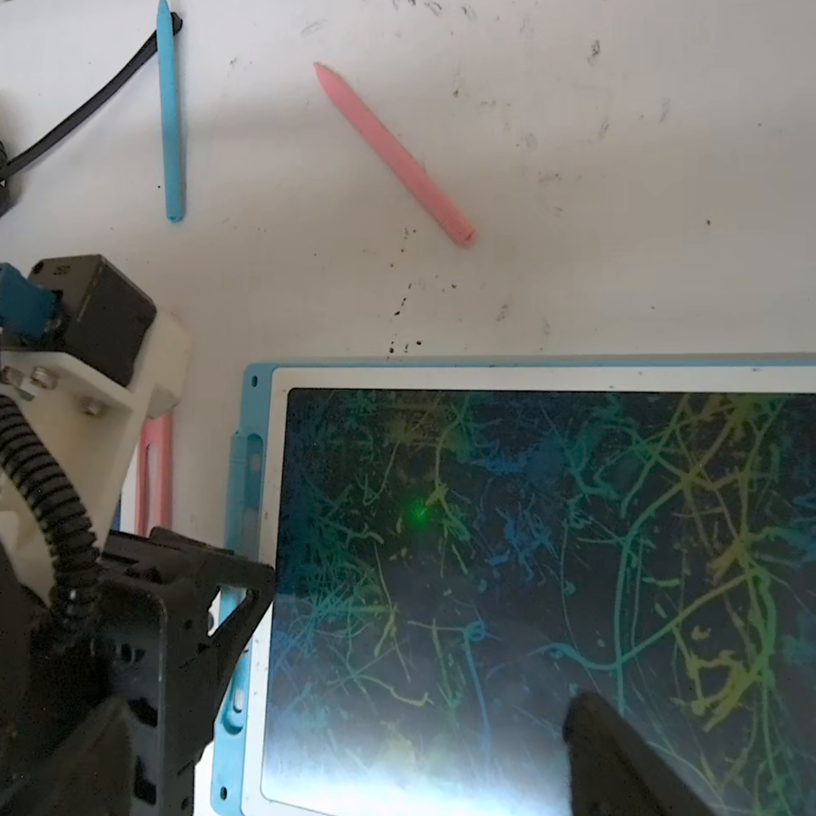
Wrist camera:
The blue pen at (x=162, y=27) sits 33 cm from the gripper's fingertips.
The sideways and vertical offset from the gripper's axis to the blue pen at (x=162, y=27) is 10 cm to the left and 12 cm up.
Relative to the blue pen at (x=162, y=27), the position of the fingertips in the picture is lower.
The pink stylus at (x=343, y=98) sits 26 cm from the gripper's fingertips.
